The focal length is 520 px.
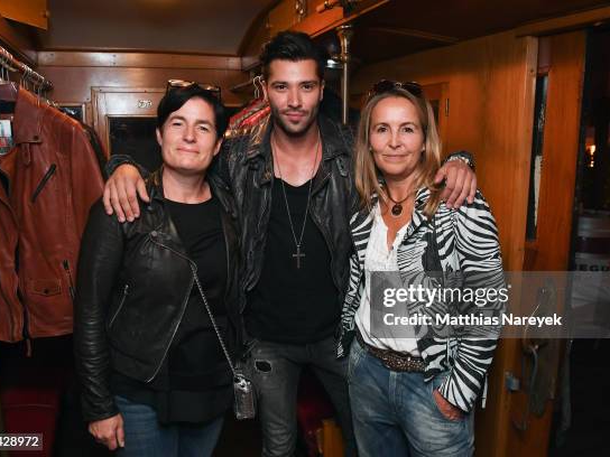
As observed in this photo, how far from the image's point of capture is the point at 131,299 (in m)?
1.53

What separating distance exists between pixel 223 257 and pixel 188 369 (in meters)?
0.35

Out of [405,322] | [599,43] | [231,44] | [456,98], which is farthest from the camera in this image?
[231,44]

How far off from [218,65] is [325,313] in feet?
9.58

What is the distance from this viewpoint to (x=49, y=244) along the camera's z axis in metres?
1.94

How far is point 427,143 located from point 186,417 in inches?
43.3

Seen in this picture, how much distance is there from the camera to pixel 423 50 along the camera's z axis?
253 centimetres

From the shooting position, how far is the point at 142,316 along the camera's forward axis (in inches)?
59.8

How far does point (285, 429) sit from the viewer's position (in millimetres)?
1947

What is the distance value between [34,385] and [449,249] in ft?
6.82

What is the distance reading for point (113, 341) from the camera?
1554 millimetres

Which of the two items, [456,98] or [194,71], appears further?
[194,71]

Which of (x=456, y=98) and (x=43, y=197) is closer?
(x=43, y=197)

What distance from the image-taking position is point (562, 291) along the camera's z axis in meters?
1.97

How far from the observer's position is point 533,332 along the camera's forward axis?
6.65 feet

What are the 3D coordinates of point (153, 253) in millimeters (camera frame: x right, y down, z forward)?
(-438, 73, 1504)

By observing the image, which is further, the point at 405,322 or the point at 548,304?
the point at 548,304

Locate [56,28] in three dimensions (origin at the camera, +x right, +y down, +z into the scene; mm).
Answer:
(-1773, -1429, 3726)

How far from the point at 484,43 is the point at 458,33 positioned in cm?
12

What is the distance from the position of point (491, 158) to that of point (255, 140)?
3.14 ft

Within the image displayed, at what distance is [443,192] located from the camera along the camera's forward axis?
1.45 m

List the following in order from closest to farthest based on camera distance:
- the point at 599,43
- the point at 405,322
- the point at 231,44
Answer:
the point at 405,322 → the point at 599,43 → the point at 231,44

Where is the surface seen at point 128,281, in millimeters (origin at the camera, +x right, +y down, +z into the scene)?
(-514, 155, 1519)
